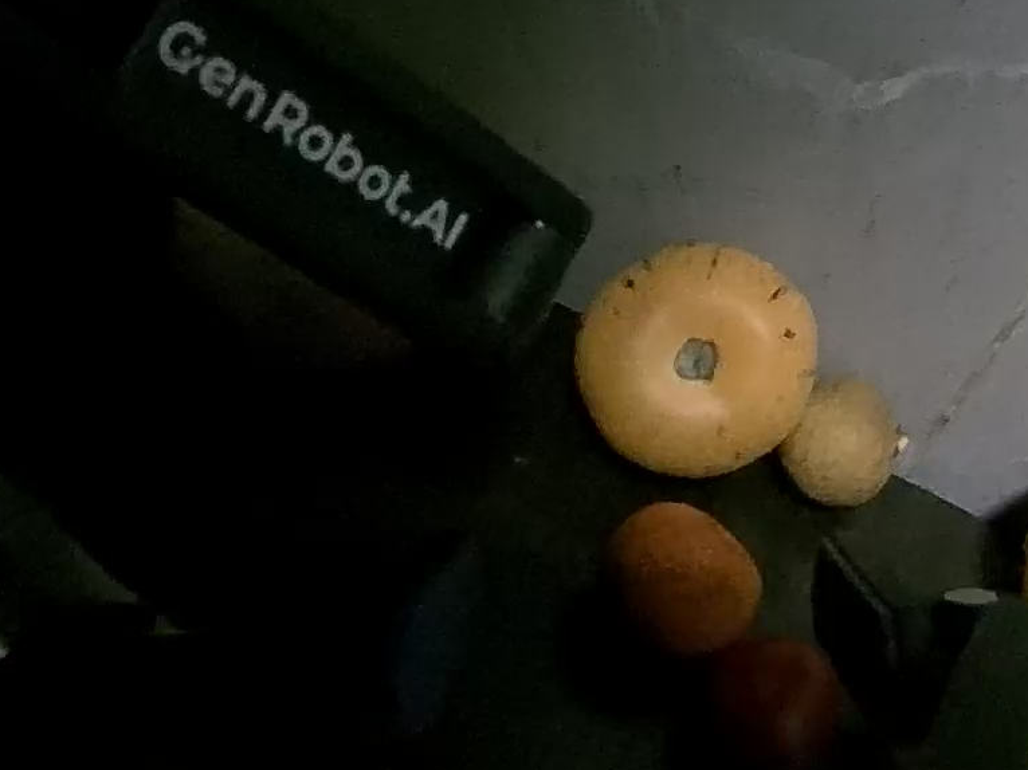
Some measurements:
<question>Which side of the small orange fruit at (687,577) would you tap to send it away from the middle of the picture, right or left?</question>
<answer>Left</answer>
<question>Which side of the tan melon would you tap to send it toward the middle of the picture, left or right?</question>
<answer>Right</answer>
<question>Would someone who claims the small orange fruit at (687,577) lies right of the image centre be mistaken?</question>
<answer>No</answer>
